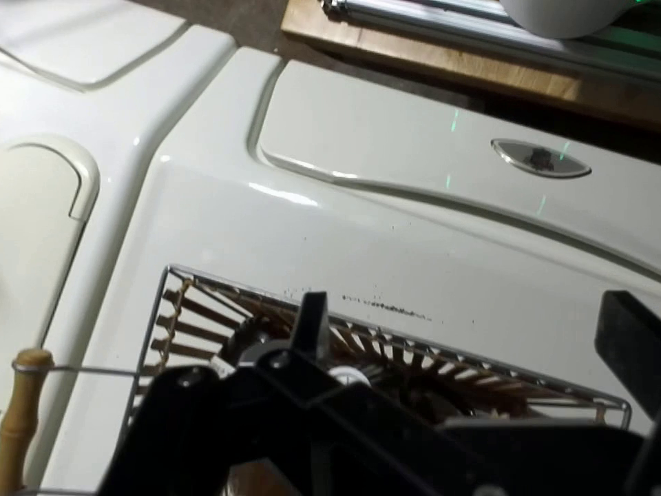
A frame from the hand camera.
the surface at (124, 160) further than 22 centimetres from cam
Yes or no?
Yes
How far is the surface at (205, 37) from where the picture was taken (centimetres)? Use a full sentence.
The depth of the surface at (205, 37) is 57.8 centimetres.
Please report the distance between the lens and the surface at (297, 401). Use centimetres. Use a full sentence.
The distance from the camera to the surface at (297, 401) is 10.0 centimetres.
From the camera, how far is the surface at (410, 248) (centimetres)? Use a full sentence.
The estimated depth of the surface at (410, 248) from the camera is 44.3 centimetres.
Estimate the distance between the camera and the surface at (394, 192). Use centimetres. Use a full sentence.
From the viewpoint of this photo, the surface at (394, 192) is 46.2 centimetres away.
How long would a straight line from the surface at (130, 162) to the surface at (297, 401) be (centimetres)? Use a full sentence.
A straight line from the surface at (130, 162) to the surface at (297, 401) would be 46.4 centimetres long.
Distance of the surface at (130, 162) from the lens (centimetres)? Use a full sentence.
The camera depth at the surface at (130, 162) is 50.9 centimetres.
Find the distance between the surface at (123, 234) and the surface at (410, 248). Use centimetres. Use a full sentence.
The surface at (123, 234) and the surface at (410, 248) are 28.1 centimetres apart.
